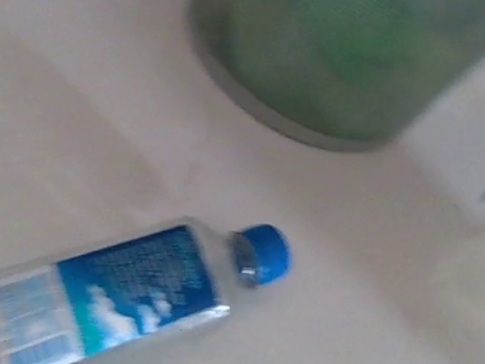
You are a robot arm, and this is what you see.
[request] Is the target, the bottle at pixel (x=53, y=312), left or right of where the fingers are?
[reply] Left
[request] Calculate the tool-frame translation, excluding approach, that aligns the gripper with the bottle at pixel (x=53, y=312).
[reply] 0.081m to the left, 0.082m down
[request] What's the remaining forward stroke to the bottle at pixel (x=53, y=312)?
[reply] 0.093m
